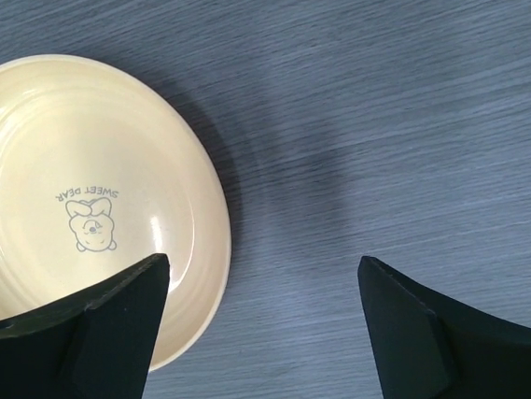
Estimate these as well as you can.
How much distance separates the camera from the yellow plate seen at column 80, row 200? In cm, please. about 22.6 centimeters
In order to align with the yellow plate seen at column 80, row 200, should the arm translate left or right? left
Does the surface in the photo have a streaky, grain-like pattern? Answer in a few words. Yes, it does.
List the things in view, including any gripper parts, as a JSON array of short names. ["cream plate with a bear print", "grey wood-grain surface", "two black gripper fingers"]
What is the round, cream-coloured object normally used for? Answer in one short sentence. It is normally used for serving or holding food.
